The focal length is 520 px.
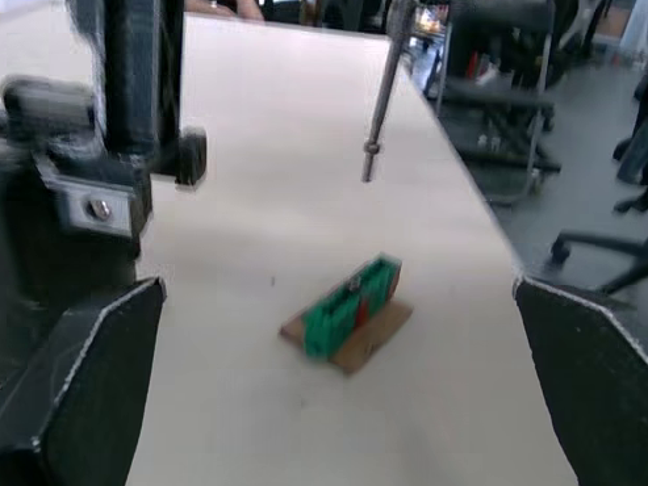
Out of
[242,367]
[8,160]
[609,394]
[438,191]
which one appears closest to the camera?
[609,394]

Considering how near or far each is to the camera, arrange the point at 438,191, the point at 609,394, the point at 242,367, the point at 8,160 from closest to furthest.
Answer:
the point at 609,394 → the point at 8,160 → the point at 242,367 → the point at 438,191

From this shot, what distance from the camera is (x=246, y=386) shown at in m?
0.144

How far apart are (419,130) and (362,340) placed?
0.233m

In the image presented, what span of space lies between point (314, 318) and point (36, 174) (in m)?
0.085

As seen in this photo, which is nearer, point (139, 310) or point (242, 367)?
point (139, 310)

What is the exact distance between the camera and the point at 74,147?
0.334ft

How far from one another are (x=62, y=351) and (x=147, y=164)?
0.050 metres

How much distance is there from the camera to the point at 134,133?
0.107 metres

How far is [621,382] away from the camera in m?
0.070

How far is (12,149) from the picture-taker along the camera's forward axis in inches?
3.88

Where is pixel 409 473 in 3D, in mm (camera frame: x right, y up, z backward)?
(21, -57, -126)

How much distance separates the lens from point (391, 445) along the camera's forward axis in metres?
0.133

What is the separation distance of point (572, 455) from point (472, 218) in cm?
18.5

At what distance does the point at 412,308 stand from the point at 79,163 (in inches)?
4.78

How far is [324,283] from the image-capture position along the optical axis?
0.193 m

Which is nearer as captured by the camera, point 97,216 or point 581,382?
point 581,382

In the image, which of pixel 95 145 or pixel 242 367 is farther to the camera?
pixel 242 367

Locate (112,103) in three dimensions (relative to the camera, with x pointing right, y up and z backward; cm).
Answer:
(-4.3, 2.8, -10.4)

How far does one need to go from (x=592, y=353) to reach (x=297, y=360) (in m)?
0.095

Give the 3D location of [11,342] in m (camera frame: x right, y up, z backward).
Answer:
(-0.074, -0.023, -0.118)

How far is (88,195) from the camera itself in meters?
0.103

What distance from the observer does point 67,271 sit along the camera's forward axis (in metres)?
0.111
